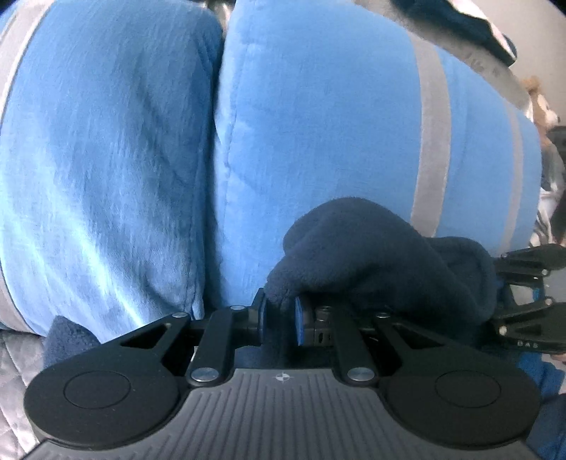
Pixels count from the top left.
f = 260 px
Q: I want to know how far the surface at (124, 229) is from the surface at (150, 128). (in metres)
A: 0.070
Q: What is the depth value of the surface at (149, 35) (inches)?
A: 5.2
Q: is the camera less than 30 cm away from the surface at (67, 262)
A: Yes
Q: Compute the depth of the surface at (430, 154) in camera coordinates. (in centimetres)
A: 21.9
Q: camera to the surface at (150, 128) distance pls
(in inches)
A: 5.9
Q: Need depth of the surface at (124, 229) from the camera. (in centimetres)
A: 15.2
